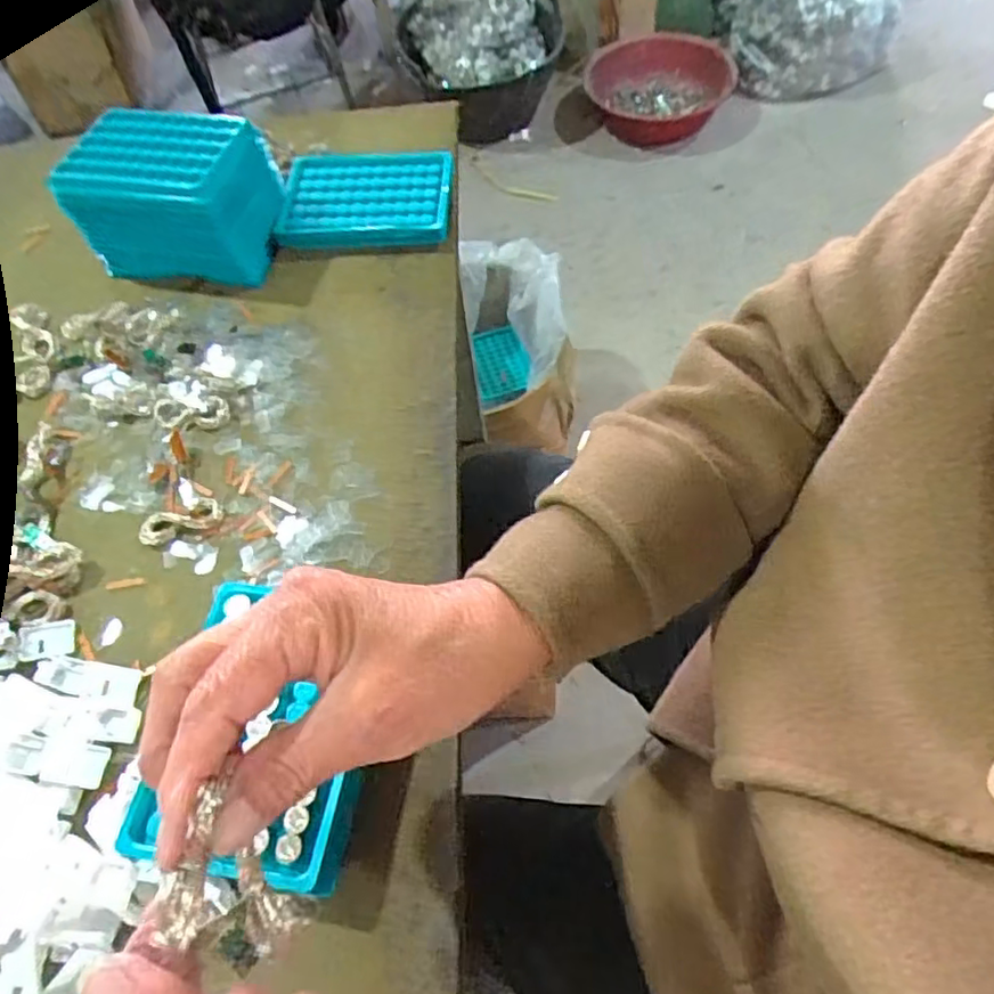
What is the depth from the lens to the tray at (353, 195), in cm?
56.1
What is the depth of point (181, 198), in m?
0.49
